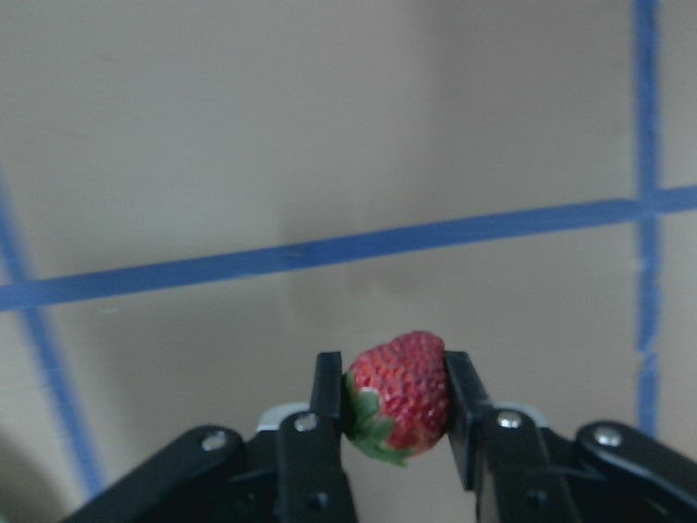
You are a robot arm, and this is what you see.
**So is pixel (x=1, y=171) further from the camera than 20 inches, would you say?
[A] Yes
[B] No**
[B] No

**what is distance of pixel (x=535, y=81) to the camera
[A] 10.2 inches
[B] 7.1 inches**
[B] 7.1 inches

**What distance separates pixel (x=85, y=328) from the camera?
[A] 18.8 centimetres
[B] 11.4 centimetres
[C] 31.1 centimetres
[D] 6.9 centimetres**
[A] 18.8 centimetres

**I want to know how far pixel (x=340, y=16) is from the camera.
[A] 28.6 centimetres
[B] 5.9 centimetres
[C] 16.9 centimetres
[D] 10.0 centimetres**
[C] 16.9 centimetres

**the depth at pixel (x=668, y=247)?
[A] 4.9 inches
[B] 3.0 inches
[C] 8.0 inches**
[C] 8.0 inches

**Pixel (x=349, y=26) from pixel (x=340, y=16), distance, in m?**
0.004 metres

